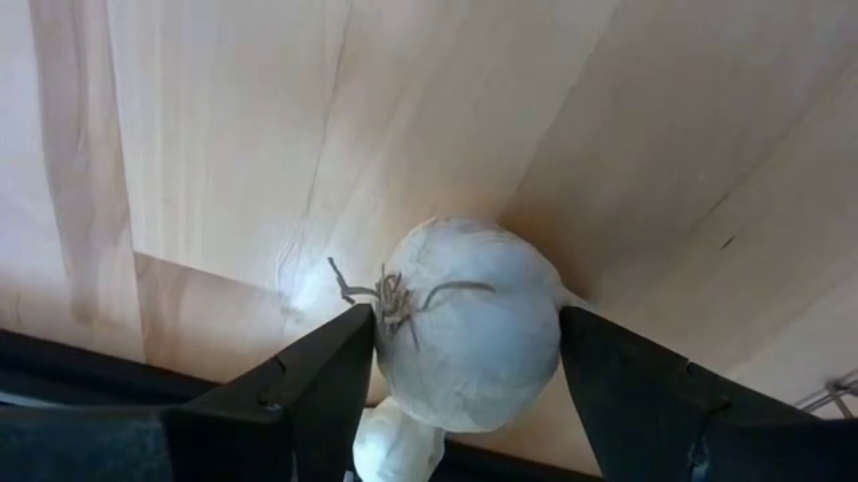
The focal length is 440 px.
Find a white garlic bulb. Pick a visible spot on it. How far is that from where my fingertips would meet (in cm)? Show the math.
Where the fingertips would meet: pixel (473, 320), depth ≈ 11.0 cm
White garlic bulb: pixel (468, 326), depth ≈ 9.1 cm
Forward = object depth − fingertip depth = 9.1 − 11.0 = -1.9 cm
Right of the fingertips ≈ -0.3 cm
Down from the fingertips ≈ -0.2 cm
Straight-line distance = √(forward² + right² + down²) = √((-1.9)² + (-0.3)² + (-0.2)²) = 1.9 cm
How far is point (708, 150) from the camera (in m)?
0.095
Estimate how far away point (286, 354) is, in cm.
7.4
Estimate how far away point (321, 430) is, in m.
0.067
